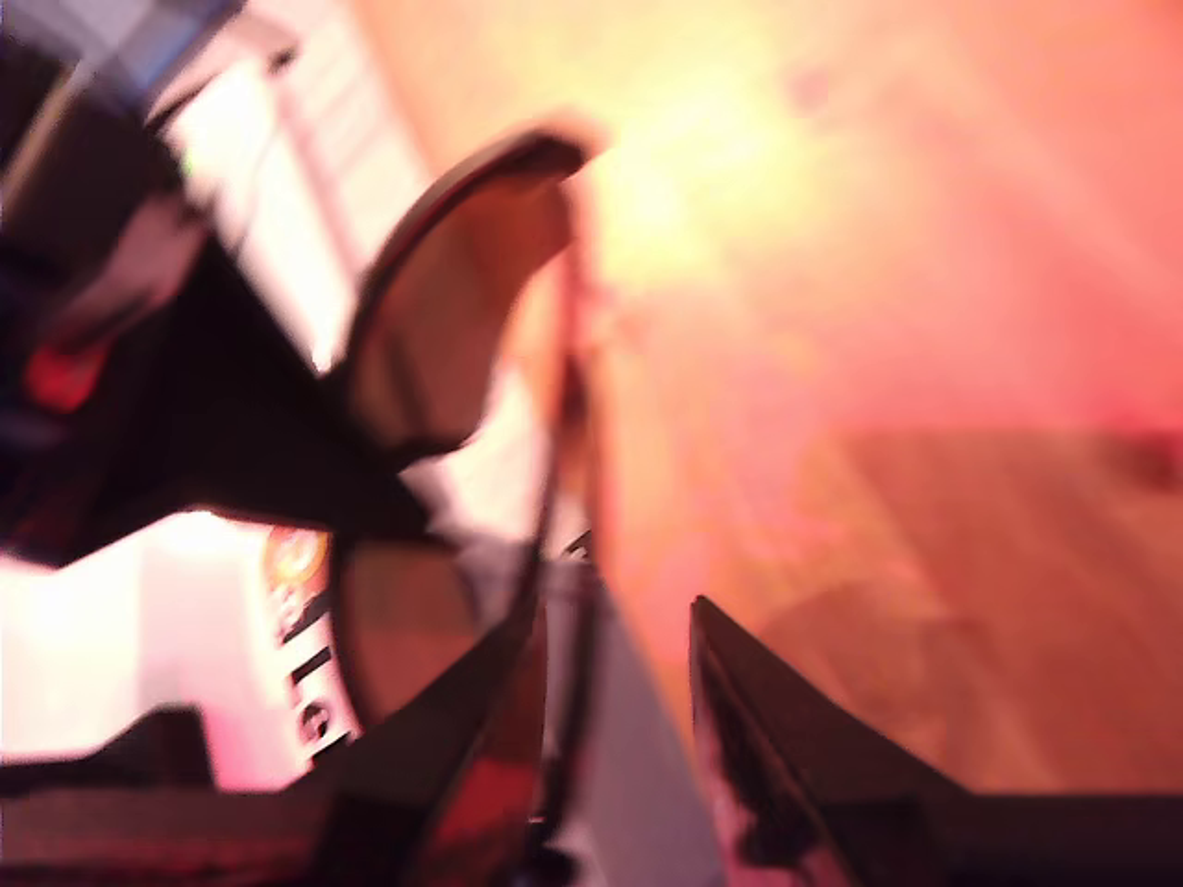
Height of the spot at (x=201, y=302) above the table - 16.2 centimeters
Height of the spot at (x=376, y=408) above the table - 12.3 centimeters
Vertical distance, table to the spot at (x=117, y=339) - 18.2 centimeters
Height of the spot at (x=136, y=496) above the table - 17.0 centimeters
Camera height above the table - 24.2 centimeters
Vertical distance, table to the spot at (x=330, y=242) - 0.0 centimeters
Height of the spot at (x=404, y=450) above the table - 11.3 centimeters
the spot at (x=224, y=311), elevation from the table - 15.7 centimeters
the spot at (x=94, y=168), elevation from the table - 20.7 centimeters
